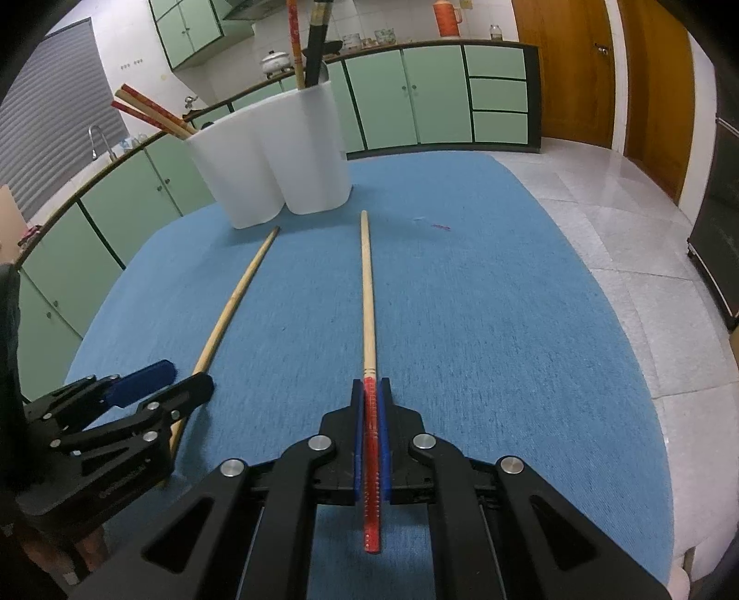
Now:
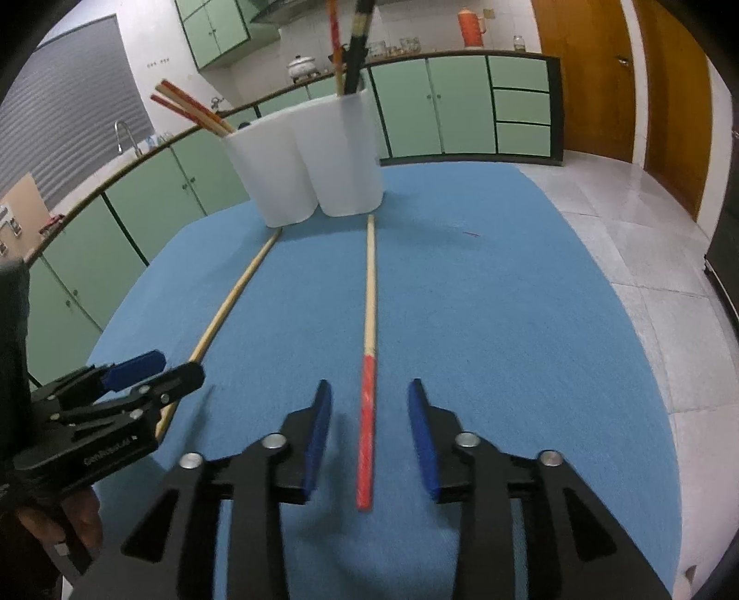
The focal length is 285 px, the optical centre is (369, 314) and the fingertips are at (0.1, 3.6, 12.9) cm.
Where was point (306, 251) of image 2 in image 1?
[274, 252]
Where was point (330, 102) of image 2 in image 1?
[291, 97]
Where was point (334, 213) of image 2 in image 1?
[301, 211]
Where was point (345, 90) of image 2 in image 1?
[306, 84]
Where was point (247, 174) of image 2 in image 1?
[211, 175]
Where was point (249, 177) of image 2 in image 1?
[213, 178]
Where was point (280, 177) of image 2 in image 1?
[245, 177]
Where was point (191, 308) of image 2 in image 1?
[164, 315]
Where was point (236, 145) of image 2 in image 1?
[198, 147]
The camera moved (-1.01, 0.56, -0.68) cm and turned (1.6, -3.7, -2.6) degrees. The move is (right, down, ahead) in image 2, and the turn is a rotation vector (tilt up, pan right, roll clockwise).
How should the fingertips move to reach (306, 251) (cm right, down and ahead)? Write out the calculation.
Match in image 1: (274, 252)
Lens distortion: too large to triangulate
Depth ≈ 25.1 cm
Right of the camera ≈ -5.7 cm
Down from the camera ≈ -5.8 cm
From the fingertips = (right, down, depth) - fingertips = (-5.7, -5.8, 25.1) - (0.1, 3.6, 12.9) = (-5.8, -9.4, 12.2) cm
Between the fingers? no
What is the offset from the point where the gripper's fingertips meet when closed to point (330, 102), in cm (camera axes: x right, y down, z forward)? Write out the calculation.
Match in image 1: (291, 97)
Lens distortion: too large to triangulate
Depth ≈ 18.4 cm
Right of the camera ≈ -3.2 cm
Down from the camera ≈ -17.5 cm
From the fingertips = (right, down, depth) - fingertips = (-3.2, -17.5, 18.4) - (0.1, 3.6, 12.9) = (-3.3, -21.1, 5.5) cm
Between the fingers? no
